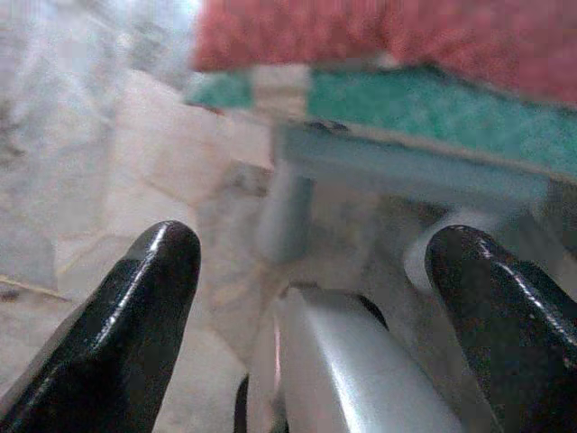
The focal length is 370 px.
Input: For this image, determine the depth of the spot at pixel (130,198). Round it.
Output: Approximately 67 cm.
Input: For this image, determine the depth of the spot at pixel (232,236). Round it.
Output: Approximately 65 cm.
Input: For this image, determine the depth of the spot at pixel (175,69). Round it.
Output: Approximately 82 cm.
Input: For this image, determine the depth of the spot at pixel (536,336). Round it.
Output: Approximately 6 cm.
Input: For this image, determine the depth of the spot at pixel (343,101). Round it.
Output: Approximately 33 cm.
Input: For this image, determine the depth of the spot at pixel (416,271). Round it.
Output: Approximately 61 cm.
